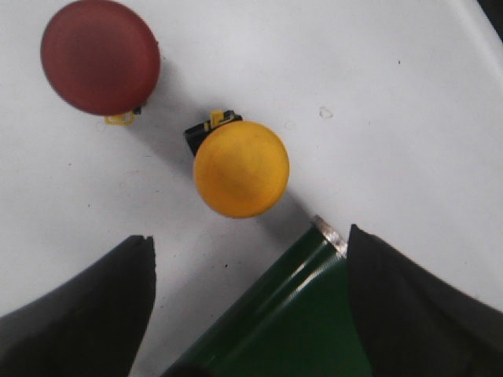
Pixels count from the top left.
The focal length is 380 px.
To grasp the yellow button at (x=241, y=166), the gripper must open about 0.038 meters.
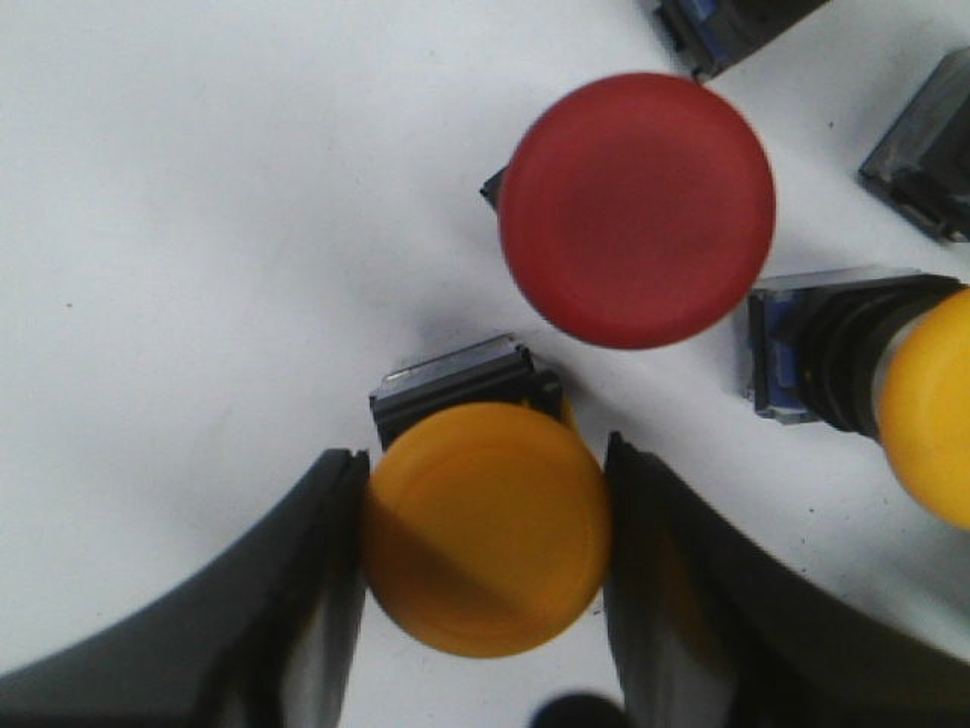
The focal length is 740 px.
To grasp the red button at (x=638, y=193), the gripper must open about 0.038 meters.
